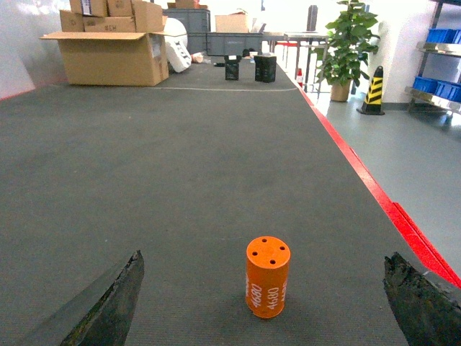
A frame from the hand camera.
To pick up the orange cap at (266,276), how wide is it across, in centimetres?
4 cm
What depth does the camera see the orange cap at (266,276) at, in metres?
0.28 m
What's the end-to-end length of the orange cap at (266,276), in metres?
0.09 m
